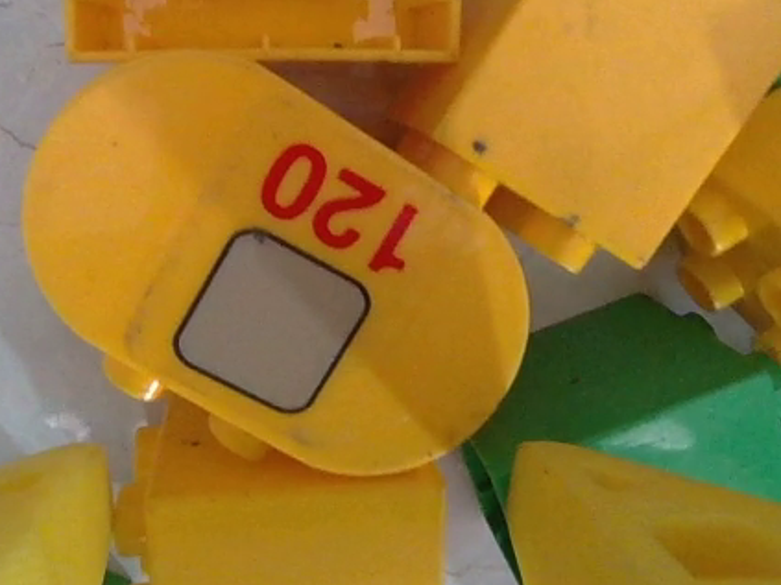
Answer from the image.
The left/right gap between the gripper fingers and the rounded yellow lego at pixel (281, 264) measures 4 mm to the left.
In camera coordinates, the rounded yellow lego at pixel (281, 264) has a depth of 84 mm.
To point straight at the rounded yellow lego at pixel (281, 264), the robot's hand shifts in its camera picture up.
